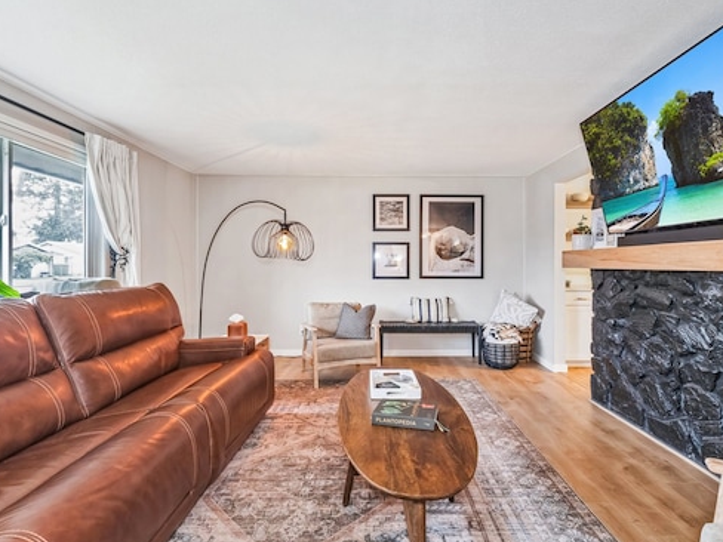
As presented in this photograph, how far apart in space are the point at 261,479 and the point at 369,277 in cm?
313

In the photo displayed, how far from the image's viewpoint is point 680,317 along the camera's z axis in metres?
2.33

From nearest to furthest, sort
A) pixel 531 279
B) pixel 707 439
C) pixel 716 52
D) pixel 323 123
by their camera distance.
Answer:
pixel 716 52 < pixel 707 439 < pixel 323 123 < pixel 531 279

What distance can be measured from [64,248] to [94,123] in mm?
1074

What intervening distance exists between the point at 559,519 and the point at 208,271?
4634 mm

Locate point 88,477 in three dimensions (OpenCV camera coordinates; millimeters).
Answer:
(-892, 677, 1323)

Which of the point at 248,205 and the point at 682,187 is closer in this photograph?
the point at 682,187

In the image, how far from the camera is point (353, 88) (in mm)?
2513

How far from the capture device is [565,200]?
4191 millimetres

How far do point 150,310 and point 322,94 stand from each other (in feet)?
6.18

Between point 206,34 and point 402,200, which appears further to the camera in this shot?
point 402,200

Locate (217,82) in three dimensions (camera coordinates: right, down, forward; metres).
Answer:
(-0.93, -1.22, 2.50)

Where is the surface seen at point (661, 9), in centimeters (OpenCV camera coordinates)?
(138, -120, 165)

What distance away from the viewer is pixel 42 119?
2.93 m

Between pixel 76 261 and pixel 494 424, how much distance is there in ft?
12.2

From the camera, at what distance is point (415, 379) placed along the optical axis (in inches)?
95.0

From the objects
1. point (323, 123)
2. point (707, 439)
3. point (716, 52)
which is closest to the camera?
point (716, 52)

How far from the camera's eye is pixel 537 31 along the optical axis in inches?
72.3

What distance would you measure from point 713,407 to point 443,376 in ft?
7.61

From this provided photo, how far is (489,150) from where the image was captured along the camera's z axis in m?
3.81

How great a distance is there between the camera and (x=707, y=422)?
6.94 ft

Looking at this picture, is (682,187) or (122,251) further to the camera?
(122,251)

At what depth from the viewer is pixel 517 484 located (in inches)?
82.1
